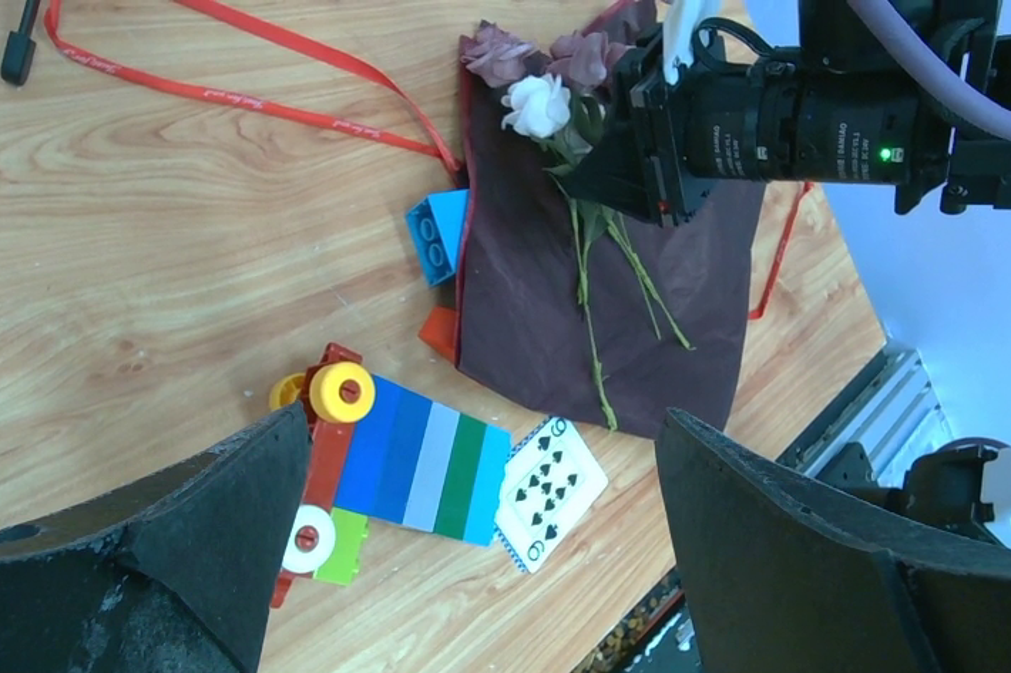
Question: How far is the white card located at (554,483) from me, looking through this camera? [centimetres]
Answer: I'd estimate 39.7 centimetres.

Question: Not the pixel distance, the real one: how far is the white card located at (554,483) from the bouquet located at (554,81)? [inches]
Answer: ~10.2 inches

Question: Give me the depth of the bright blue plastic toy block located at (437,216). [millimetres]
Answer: Approximately 352 millimetres.

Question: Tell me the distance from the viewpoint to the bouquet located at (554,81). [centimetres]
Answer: Depth: 39.4 centimetres.

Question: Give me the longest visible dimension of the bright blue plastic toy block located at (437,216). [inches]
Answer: My estimate is 2.1 inches.

